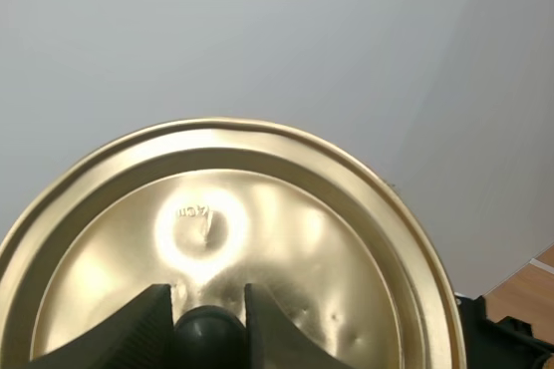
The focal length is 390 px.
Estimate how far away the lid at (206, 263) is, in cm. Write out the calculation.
Actual size ≈ 15.5 cm
Opposite edges: (4, 240), (451, 292)
Size in pixels = √((451 − 4)² + (292 − 240)²) = 450 px
Depth = focal length × actual size ÷ size in pixels = 390 × 15.5 ÷ 450 = 13.4 cm
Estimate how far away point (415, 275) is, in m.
0.13
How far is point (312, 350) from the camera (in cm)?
7.6
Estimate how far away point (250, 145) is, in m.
0.14
